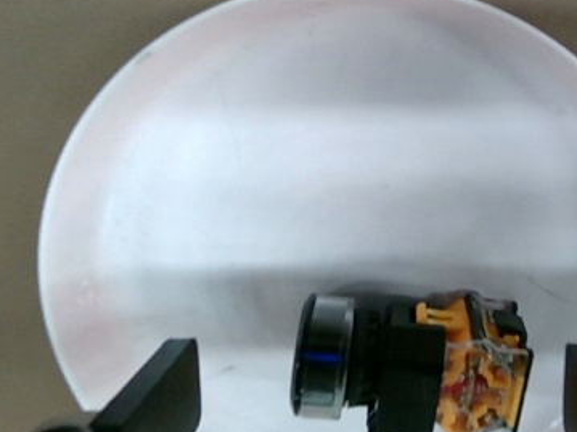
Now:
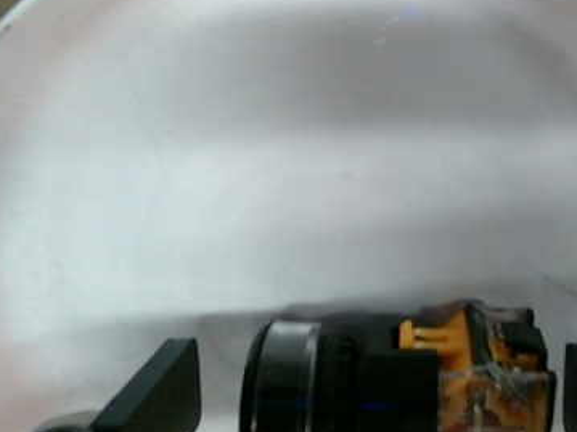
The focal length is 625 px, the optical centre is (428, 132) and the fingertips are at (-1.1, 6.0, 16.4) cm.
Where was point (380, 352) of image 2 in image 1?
[401, 324]
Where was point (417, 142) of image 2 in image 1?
[442, 163]
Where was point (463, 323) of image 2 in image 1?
[464, 308]
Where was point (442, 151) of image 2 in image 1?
[461, 172]
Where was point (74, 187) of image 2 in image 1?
[166, 174]
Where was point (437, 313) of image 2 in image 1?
[444, 299]
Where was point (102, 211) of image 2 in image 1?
[185, 194]
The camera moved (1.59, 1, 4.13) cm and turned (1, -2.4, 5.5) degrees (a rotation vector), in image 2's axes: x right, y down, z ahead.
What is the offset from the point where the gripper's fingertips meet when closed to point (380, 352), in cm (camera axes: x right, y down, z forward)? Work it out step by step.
Same point in image 1: (401, 324)
Lens distortion: small
Without the rotation = (401, 324) rotated by (-1, 2.4, -5.5) degrees = (446, 336)
Disparity in x = 446 - 380 = 66 px
Pixels from centre = 446 - 428 = 18 px
Depth = (focal length * move right - pixels from centre * move ahead) / disparity = (625 * 1.59 - 18 * 4.13) / 66 = (993.75 - 74.34) / 66 = 919.41 / 66 = 13.9 cm
Right of the camera = (x - centre x) * depth / focal length = (380 - 428) * 13.9 / 625 = -1.1 cm
Down from the camera = (y - centre y) * depth / focal length = (352 - 132) * 13.9 / 625 = 4.9 cm
From the fingertips = (right, down, depth) - fingertips = (-1.1, 4.9, 13.9) - (-1.1, 6.0, 16.4) = (0.0, -1.1, -2.5) cm
Is that point where the fingertips would close? maybe
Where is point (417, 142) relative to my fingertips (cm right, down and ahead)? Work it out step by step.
Same point in image 1: (442, 163)
Lens distortion: small
Without the rotation = (442, 163) rotated by (-1, 2.4, -5.5) degrees = (472, 171)
Disparity in x = 472 - 417 = 55 px
Pixels from centre = 472 - 428 = 44 px
Depth = (focal length * move right - pixels from centre * move ahead) / disparity = (625 * 1.59 - 44 * 4.13) / 55 = (993.75 - 181.72) / 55 = 812.03 / 55 = 14.8 cm
Right of the camera = (x - centre x) * depth / focal length = (417 - 428) * 14.8 / 625 = -0.3 cm
Down from the camera = (y - centre y) * depth / focal length = (142 - 132) * 14.8 / 625 = 0.2 cm
From the fingertips = (right, down, depth) - fingertips = (-0.3, 0.2, 14.8) - (-1.1, 6.0, 16.4) = (0.8, -5.8, -1.6) cm
Is that point where the fingertips would close? no
